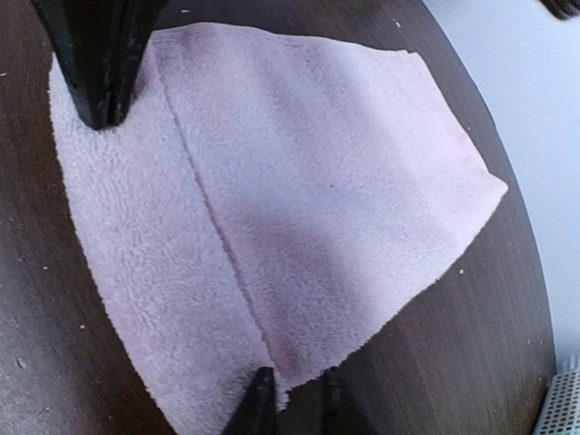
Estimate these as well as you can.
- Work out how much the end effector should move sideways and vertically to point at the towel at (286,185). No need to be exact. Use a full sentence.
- To aim the arm at the towel, jog it 0 centimeters to the left and 5 centimeters up.
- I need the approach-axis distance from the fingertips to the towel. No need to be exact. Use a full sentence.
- Measured along the approach axis, the fingertips are short of the towel by 5 centimeters.
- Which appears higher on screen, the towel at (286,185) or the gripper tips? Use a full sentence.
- The towel at (286,185) is higher in the 2D image.
